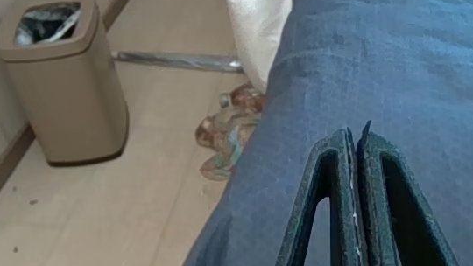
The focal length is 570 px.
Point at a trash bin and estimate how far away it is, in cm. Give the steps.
Position in the image: (52, 45)
Edges: (18, 92), (113, 64)
Size in the image = sqrt((113 - 18)**2 + (92 - 64)**2) = 99 px
Actual size ~ 17.5 cm
Distance = focal length * actual size / size in the image = 570 * 17.5 / 99 = 100.8 cm
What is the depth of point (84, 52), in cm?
99.5
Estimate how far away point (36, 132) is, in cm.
107.2
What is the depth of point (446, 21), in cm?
46.8
